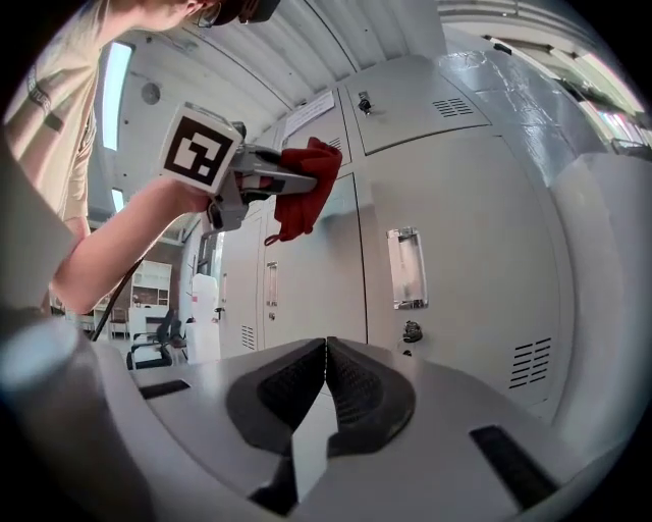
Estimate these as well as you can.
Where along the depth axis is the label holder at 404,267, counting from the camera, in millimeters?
187
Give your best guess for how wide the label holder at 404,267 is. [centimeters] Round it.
4
